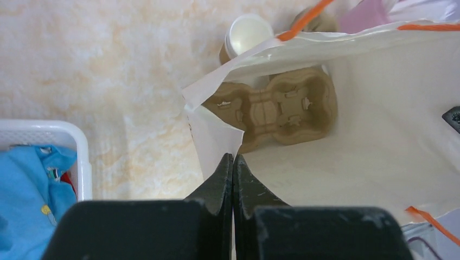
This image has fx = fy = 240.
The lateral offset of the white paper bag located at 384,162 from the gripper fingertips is 14.4 cm right.
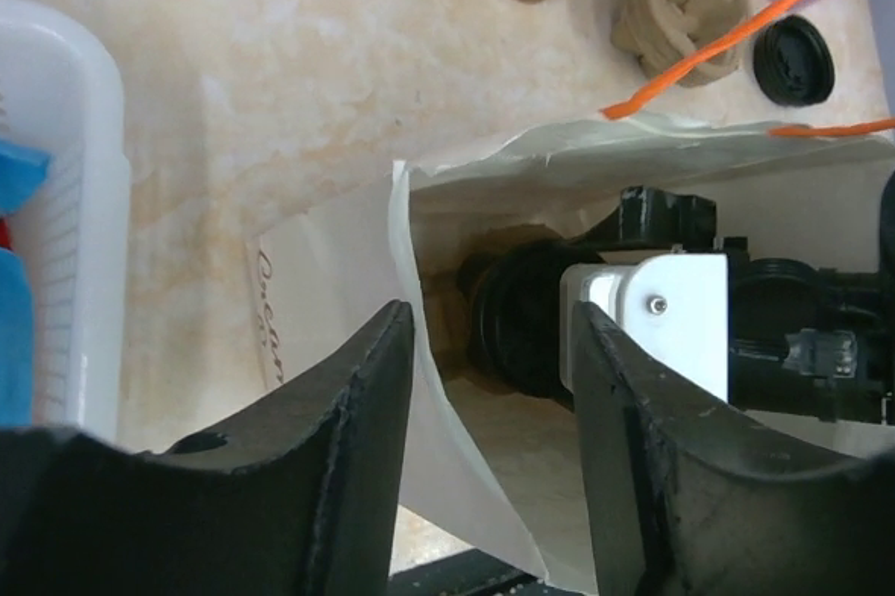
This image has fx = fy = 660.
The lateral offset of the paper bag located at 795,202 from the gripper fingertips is 14.0 cm right.
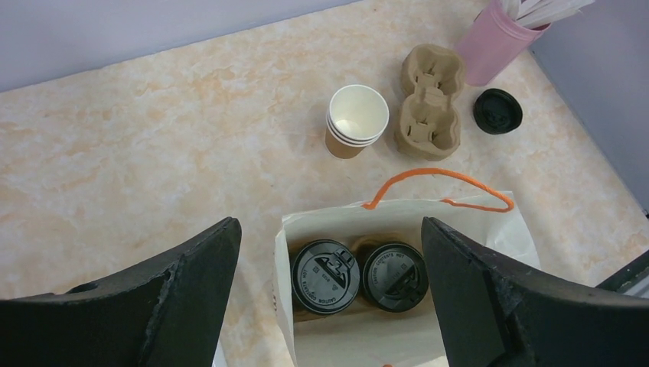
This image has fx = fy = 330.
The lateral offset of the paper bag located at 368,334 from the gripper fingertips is 4.3 cm right.
